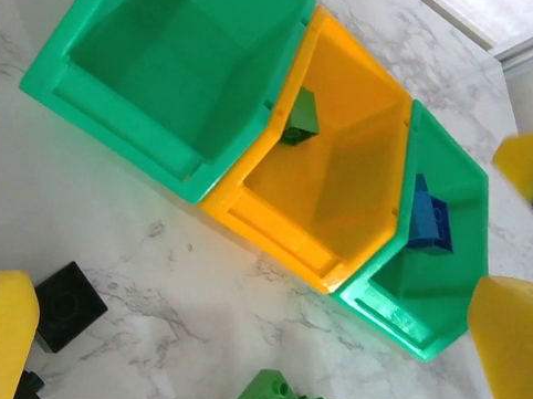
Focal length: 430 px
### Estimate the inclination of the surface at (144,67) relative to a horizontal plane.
0 deg

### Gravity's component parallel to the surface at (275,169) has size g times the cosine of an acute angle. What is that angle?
90 deg

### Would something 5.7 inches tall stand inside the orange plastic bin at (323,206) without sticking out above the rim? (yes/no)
no

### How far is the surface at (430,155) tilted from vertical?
10 deg

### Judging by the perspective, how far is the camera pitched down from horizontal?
48 deg

